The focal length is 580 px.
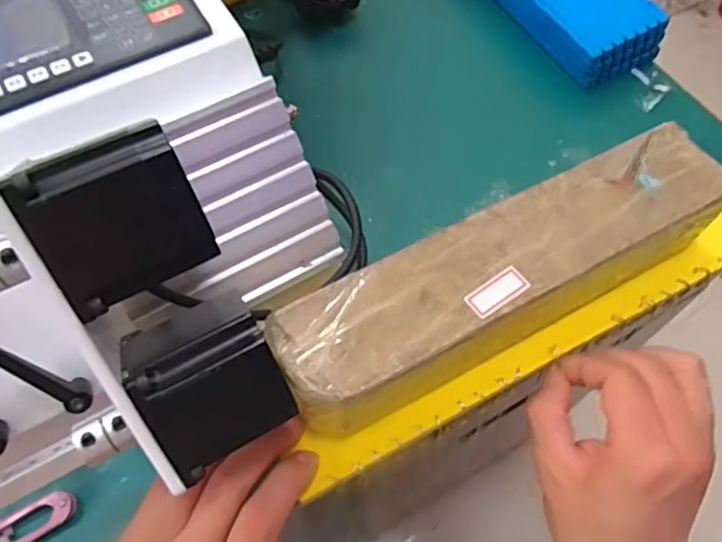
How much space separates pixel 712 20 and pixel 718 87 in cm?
18.4

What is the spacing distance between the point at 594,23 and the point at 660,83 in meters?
0.08

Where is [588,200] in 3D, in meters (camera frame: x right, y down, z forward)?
(0.127, -0.039, 0.323)

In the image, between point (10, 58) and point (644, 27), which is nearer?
point (10, 58)

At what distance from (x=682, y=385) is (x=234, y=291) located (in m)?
0.25

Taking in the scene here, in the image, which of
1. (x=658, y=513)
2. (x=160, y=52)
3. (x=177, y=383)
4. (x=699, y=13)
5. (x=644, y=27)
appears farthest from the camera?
(x=699, y=13)

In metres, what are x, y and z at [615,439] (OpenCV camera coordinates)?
(0.127, 0.084, 0.289)

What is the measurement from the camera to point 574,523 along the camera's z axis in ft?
0.99

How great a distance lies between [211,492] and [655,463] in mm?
213

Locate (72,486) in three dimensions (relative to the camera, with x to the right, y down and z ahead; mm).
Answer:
(-168, 125, 343)

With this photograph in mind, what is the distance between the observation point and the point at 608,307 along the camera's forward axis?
0.36m

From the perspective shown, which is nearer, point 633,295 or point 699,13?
point 633,295

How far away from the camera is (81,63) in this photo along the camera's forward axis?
0.31m

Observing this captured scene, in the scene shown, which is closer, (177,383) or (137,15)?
(177,383)

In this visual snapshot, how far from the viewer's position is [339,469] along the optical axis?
1.022 feet

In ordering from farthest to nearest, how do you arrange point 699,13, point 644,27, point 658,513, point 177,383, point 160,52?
1. point 699,13
2. point 644,27
3. point 160,52
4. point 658,513
5. point 177,383

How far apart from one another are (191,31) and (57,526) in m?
0.28

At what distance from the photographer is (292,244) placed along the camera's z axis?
35.3 centimetres

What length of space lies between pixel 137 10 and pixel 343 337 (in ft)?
0.72

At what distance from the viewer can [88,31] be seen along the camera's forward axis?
31.9 centimetres

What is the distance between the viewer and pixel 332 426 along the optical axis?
0.30m

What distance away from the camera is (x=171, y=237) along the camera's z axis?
210 millimetres

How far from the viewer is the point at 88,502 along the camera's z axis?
0.34 meters
